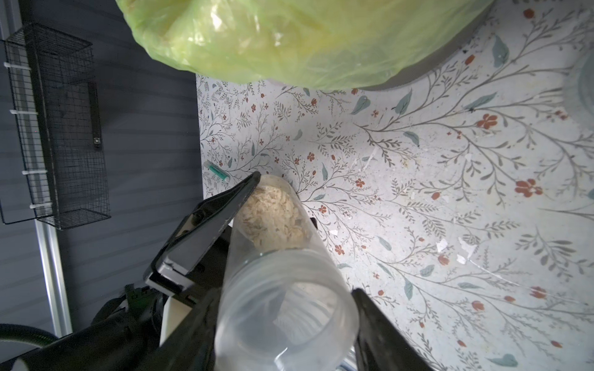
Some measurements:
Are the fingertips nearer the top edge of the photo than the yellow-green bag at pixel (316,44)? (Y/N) N.
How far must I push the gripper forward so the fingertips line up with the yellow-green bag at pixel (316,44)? 43 millimetres or so.
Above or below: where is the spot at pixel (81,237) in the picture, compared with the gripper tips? In the picture, the spot at pixel (81,237) is above the gripper tips.
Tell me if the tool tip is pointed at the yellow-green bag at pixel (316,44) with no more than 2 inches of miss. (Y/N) N
